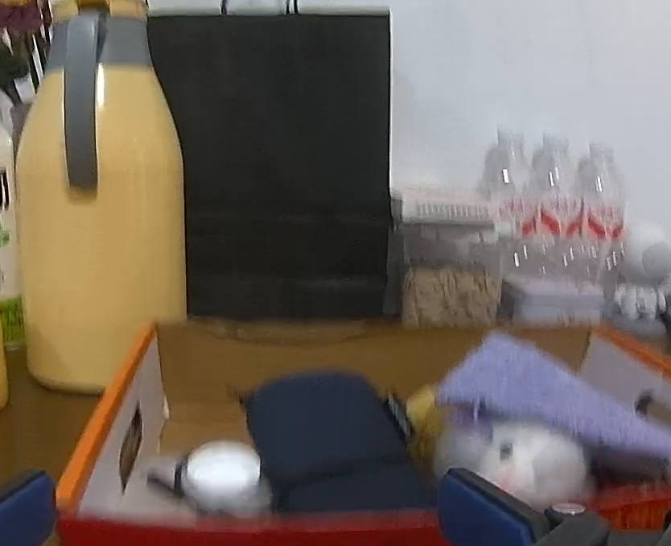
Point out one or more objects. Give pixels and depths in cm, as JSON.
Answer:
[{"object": "dark navy pouch", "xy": [332, 440], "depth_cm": 26.0}, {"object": "white plush toy", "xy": [525, 461], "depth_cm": 23.9}, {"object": "yellow thermos", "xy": [103, 239], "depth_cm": 41.2}, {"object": "small white-capped jar", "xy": [224, 473], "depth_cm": 22.8}, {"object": "black paper bag", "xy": [284, 167], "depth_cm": 56.4}]

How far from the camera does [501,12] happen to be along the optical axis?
26.10 inches

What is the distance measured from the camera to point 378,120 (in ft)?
1.82

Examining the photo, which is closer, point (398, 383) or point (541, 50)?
point (398, 383)

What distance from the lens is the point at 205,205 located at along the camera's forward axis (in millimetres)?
566

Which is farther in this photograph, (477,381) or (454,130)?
(454,130)

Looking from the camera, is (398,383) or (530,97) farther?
(530,97)

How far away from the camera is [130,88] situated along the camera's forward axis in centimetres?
42.2

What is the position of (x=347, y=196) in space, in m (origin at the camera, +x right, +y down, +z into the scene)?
(0.012, -0.072, 0.569)

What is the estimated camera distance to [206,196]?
56.6 cm

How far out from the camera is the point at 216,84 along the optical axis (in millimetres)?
550

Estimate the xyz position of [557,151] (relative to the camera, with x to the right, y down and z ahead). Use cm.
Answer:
(27.2, -14.8, 68.4)

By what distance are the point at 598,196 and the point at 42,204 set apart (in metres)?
0.61

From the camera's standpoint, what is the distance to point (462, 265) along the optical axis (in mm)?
586

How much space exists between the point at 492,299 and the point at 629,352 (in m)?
0.22

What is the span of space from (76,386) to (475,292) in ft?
1.25

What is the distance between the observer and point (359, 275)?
0.58 metres

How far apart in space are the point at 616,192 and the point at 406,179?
26.7cm
